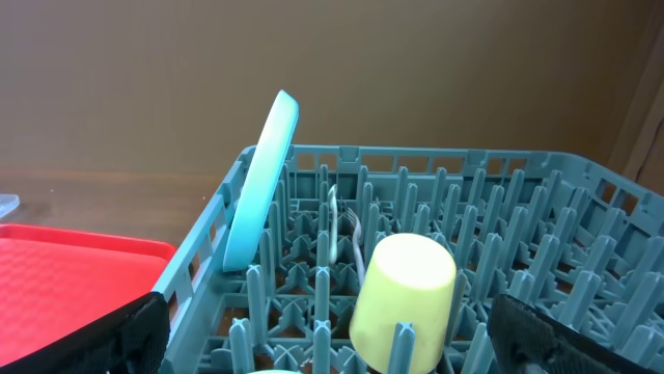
Measured only along the gripper's pointing direction, how far away from the fingertips is the yellow cup at <407, 291>? Answer in cm. Roughly is fine. Just the number.
=> 10
Which way is the yellow cup at <407, 291> from the gripper, left or right?
=> right
